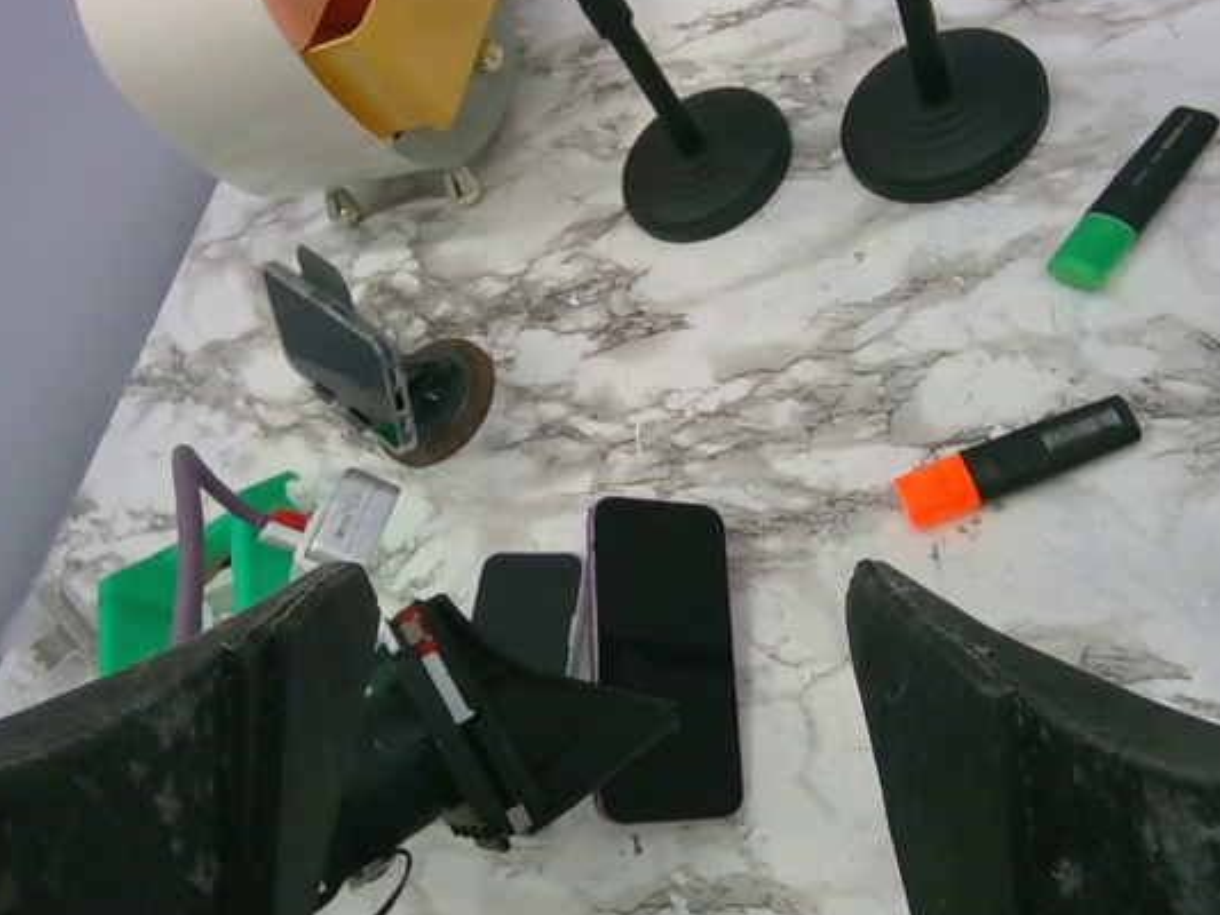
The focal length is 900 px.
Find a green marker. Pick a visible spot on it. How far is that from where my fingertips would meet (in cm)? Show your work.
Where the fingertips would meet: pixel (605, 584), depth ≈ 14.9 cm
Green marker: pixel (1141, 191), depth ≈ 42.5 cm
Forward = object depth - fingertip depth = 42.5 - 14.9 = 27.6 cm
Right of the fingertips ≈ 24.5 cm
Down from the fingertips ≈ -15.1 cm
Distance = √(forward² + right² + down²) = √(27.6² + 24.5² + (-15.1)²) = 39.9 cm
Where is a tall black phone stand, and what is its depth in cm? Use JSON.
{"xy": [713, 161], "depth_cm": 55.1}
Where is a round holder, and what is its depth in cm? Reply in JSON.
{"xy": [916, 152], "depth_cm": 48.9}
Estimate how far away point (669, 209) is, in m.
0.56
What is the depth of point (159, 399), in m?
0.76
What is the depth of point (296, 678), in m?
0.12
